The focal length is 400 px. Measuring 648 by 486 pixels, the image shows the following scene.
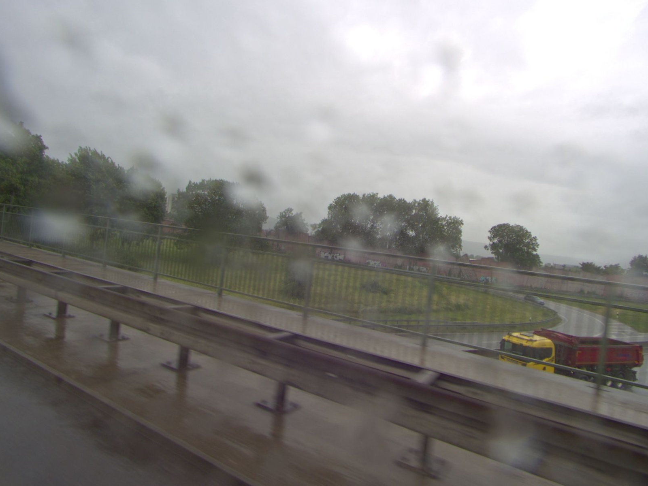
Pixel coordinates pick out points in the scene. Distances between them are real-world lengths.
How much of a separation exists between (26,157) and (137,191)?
93.9 feet

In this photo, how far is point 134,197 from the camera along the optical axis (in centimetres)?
6302

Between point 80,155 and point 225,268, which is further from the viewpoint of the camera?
point 80,155

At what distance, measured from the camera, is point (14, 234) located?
14817mm

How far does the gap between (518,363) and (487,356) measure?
7.50 meters

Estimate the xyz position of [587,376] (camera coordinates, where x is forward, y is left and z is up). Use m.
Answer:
(23.91, -16.40, -8.02)

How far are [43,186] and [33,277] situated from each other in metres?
34.5

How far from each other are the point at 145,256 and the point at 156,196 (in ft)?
209

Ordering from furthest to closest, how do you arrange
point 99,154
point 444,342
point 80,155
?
1. point 99,154
2. point 80,155
3. point 444,342

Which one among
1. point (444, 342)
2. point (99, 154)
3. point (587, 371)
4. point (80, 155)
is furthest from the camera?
point (99, 154)

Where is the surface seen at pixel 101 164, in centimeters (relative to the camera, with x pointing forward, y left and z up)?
(6159, 3301, 1120)

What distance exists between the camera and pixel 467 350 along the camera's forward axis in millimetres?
29572

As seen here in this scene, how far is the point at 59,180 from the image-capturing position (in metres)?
36.0

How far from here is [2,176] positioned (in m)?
29.4

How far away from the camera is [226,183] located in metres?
74.6

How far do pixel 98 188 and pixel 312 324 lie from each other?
50.9 m

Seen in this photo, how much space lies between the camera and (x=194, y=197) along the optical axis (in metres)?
69.5

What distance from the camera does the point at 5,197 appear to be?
1143 inches

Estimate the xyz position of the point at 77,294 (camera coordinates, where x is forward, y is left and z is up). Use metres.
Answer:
(4.91, 2.93, -0.59)

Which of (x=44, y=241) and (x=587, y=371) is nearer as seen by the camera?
(x=44, y=241)

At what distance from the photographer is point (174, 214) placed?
227ft

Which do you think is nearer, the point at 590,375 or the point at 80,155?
the point at 590,375

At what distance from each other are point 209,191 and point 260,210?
30.4 ft
